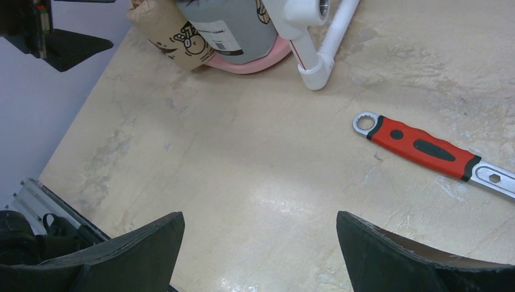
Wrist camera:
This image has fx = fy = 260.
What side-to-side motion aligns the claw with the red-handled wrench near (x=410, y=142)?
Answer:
right by 16.8 centimeters
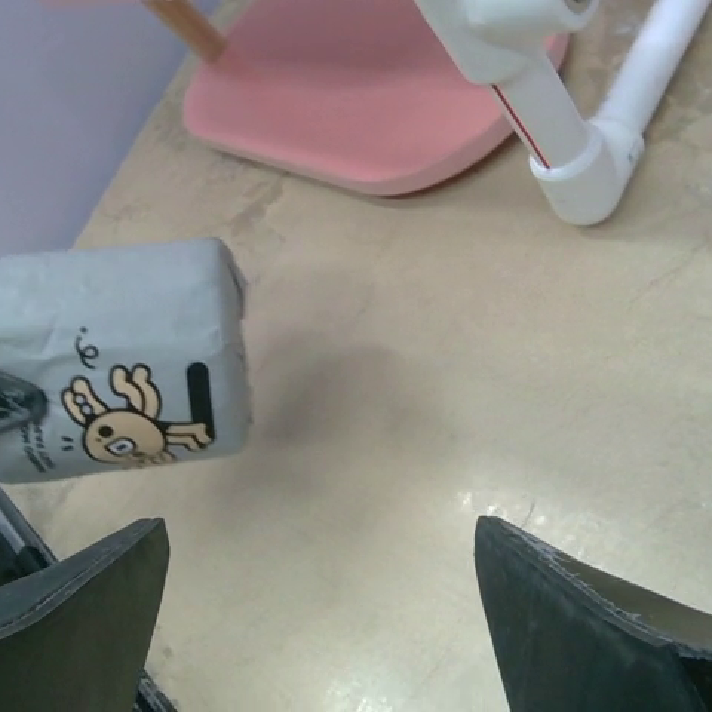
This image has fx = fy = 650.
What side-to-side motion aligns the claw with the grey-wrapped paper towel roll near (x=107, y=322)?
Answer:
left by 9.0 centimeters
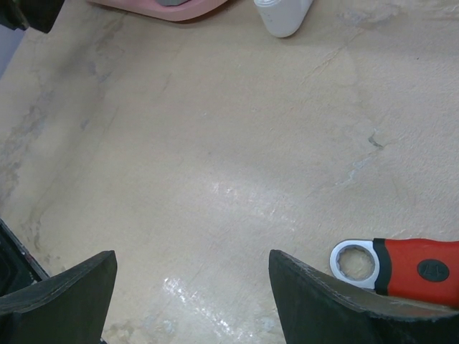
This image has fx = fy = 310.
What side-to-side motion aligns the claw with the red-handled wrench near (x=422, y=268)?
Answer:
right by 13.2 centimeters
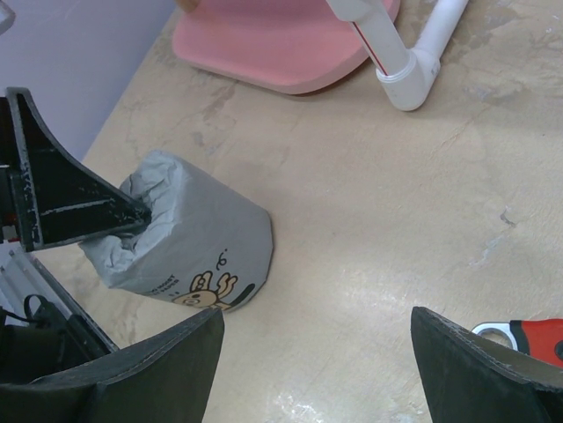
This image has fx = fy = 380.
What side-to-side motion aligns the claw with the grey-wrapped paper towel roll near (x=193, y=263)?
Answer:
left by 9.1 centimeters
